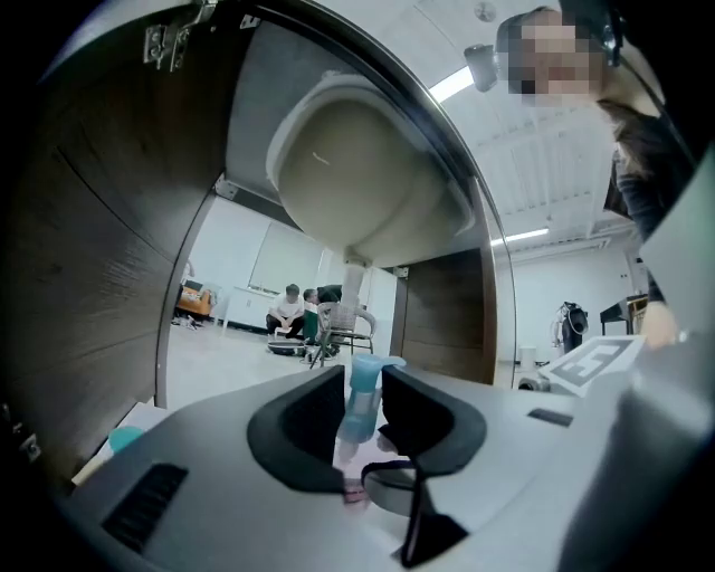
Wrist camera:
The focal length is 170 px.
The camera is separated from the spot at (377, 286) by 529 centimeters.
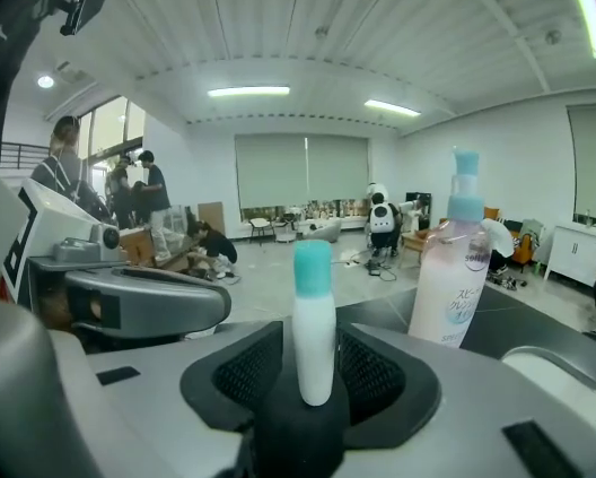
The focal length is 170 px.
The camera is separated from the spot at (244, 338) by 8 centimeters.
